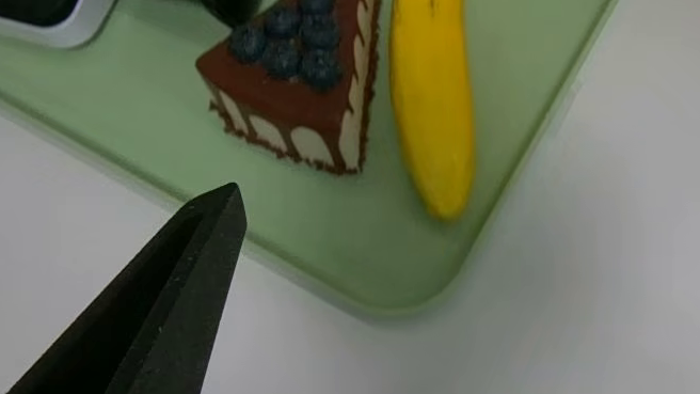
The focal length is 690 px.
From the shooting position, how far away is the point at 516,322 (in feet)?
0.926

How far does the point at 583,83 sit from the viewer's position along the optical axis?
311 mm

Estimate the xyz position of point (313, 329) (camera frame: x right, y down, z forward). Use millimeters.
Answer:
(-15, 56, 297)

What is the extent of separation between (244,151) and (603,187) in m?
0.162

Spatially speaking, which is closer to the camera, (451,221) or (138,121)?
(451,221)

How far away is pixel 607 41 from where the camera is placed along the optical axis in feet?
1.036

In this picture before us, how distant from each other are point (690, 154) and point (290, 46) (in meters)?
0.178

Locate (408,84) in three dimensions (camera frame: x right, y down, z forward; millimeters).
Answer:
(25, -45, 285)

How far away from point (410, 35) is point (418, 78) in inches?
0.76

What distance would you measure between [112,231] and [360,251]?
0.371ft

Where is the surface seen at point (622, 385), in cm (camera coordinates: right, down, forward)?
(11.1, 7.7, 26.6)

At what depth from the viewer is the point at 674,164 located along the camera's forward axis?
292 millimetres

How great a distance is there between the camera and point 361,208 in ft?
1.010

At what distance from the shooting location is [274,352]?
296mm

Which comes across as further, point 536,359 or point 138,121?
point 138,121

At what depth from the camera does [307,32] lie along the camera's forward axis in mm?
282

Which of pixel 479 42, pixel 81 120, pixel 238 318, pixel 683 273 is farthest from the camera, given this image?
pixel 81 120

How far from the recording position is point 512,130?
308mm

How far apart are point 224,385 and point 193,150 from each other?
10.8cm

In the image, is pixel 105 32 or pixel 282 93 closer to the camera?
pixel 282 93

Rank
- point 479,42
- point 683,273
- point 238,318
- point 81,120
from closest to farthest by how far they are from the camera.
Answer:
point 683,273 → point 238,318 → point 479,42 → point 81,120

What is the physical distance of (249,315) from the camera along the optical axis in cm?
30.4

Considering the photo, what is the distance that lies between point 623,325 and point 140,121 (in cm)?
23.7
